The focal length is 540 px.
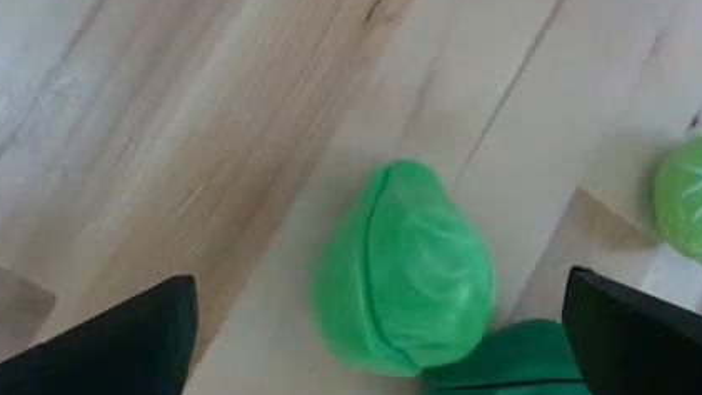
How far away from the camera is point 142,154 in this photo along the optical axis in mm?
151

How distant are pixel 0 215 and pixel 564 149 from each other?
7.16 inches

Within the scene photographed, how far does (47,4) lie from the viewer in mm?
142

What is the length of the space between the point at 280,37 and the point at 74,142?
6.7cm

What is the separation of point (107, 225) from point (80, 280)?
17mm

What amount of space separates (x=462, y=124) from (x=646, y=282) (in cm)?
10.0

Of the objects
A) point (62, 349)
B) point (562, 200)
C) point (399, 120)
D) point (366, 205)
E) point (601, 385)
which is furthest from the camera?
point (562, 200)

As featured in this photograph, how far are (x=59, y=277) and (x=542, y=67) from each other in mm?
170

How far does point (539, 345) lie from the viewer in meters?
0.162

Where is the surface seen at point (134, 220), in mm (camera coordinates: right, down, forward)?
(-62, 7, 152)

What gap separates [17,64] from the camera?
0.460 ft

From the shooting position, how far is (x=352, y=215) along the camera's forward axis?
0.148 m

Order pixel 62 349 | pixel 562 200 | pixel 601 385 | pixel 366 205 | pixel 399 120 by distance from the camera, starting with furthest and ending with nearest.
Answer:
pixel 562 200 → pixel 399 120 → pixel 366 205 → pixel 601 385 → pixel 62 349

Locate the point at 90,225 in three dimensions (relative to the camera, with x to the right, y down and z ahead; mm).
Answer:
(-73, 8, 148)

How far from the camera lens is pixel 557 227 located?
0.652 ft

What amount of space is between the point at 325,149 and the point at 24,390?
0.391 feet

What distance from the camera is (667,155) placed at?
213 mm

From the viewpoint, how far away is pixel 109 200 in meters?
0.149

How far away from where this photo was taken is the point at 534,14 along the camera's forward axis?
19.2 centimetres

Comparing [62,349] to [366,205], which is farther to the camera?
[366,205]

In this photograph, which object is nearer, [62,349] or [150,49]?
[62,349]

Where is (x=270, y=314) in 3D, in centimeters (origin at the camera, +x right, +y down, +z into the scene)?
(-2.5, 3.6, 16.6)

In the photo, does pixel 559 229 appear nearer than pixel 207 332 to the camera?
No
